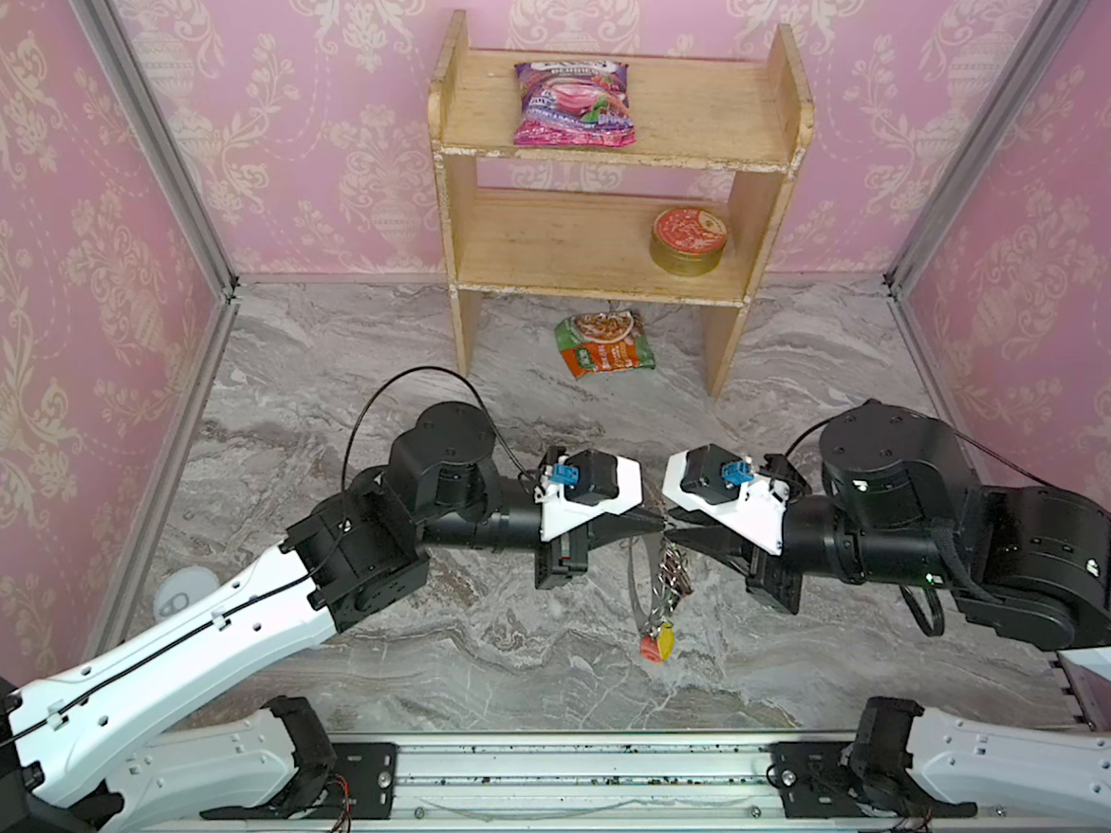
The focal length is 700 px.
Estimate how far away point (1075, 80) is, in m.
0.890
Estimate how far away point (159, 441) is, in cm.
107.9
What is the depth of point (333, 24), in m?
0.927
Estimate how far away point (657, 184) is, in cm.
112.8
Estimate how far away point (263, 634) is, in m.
0.452
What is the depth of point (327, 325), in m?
1.174
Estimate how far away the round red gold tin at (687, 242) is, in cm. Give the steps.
Real size: about 9.8 cm
Endpoints: (651, 231), (723, 252)
Size in pixels = sqrt((723 - 651)^2 + (252 - 231)^2) = 75 px
Depth = focal length * real size / size in pixels = 700 * 9.8 / 75 = 91.5 cm
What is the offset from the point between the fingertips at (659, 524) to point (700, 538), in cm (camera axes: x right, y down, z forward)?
2.2, -0.2, -4.9
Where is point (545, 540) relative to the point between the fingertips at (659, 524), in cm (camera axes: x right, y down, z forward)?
-9.6, 0.2, -4.2
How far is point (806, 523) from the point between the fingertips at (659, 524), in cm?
13.1
